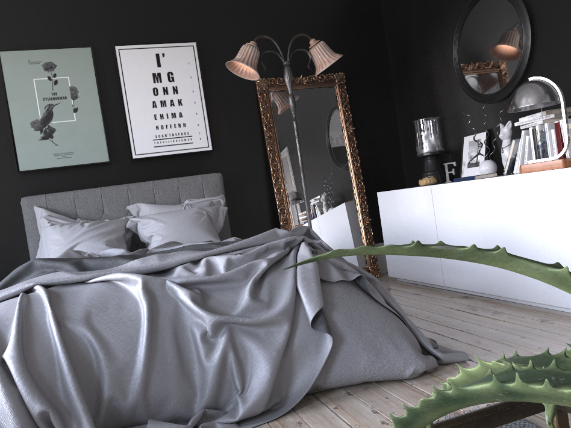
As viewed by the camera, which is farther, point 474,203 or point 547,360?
point 474,203

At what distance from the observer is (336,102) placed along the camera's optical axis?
567 cm

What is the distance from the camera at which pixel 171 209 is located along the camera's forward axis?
4.79 metres

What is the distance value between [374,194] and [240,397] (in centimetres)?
385

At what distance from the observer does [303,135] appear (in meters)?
5.51

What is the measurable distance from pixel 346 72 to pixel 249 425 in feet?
14.2

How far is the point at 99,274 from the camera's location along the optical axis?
2654 millimetres

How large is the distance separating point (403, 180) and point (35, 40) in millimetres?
3920

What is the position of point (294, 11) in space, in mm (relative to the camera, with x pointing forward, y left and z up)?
(5595, -97, 2100)

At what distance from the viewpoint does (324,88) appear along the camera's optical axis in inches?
222

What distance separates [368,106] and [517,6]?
6.66ft

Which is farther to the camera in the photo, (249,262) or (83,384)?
(249,262)

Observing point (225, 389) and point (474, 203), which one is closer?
point (225, 389)

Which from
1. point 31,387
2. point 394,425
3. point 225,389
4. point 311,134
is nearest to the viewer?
point 394,425

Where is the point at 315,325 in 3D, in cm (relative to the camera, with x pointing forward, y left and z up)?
(249, -14, -52)

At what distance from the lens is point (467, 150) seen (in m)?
4.81

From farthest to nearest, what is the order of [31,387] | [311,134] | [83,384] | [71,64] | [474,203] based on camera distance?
[311,134], [71,64], [474,203], [83,384], [31,387]

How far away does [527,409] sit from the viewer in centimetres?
80

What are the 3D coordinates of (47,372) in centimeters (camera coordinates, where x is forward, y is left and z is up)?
(216, 97, -65)

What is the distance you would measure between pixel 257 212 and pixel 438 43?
2373mm

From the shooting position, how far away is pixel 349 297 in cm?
266

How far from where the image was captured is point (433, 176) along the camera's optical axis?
16.5 feet

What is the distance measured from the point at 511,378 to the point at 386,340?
2.43 metres
